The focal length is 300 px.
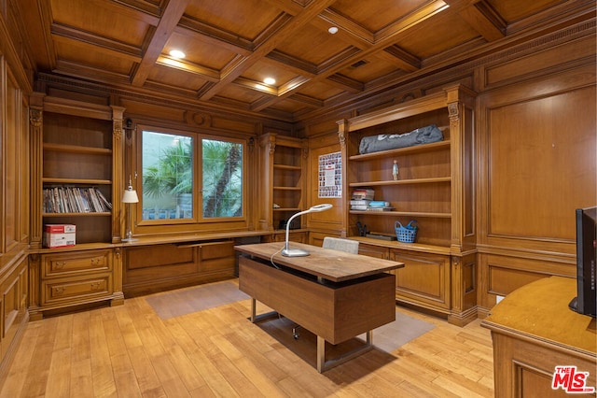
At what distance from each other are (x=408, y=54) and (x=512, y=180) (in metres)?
1.70

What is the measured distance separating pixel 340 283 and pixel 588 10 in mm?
2918

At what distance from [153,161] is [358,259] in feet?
10.7

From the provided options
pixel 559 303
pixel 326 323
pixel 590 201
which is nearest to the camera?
pixel 559 303

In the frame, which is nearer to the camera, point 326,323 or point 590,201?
point 326,323

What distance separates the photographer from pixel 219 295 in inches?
155

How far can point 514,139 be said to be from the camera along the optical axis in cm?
294

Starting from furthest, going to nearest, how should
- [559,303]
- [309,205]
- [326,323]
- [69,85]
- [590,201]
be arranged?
[309,205] > [69,85] > [590,201] > [326,323] > [559,303]

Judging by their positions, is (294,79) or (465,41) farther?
(294,79)

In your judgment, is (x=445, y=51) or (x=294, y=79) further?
(x=294, y=79)

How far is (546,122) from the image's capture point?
2.74m

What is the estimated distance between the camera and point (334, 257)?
2609 millimetres

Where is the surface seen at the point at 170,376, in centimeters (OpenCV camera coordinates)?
(-92, 128, 215)

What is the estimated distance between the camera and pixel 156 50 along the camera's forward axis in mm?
2967

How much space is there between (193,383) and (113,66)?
348 cm

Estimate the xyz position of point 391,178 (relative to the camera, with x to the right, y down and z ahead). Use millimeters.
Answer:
(1253, -271, 4027)

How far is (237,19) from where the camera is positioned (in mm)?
2623

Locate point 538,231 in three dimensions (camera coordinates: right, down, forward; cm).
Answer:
(223, 30, 278)

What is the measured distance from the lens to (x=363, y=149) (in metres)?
4.15

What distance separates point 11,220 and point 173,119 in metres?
2.40

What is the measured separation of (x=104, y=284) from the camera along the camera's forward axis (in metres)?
3.50

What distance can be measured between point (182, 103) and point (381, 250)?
3.52 m

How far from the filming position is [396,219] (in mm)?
3992
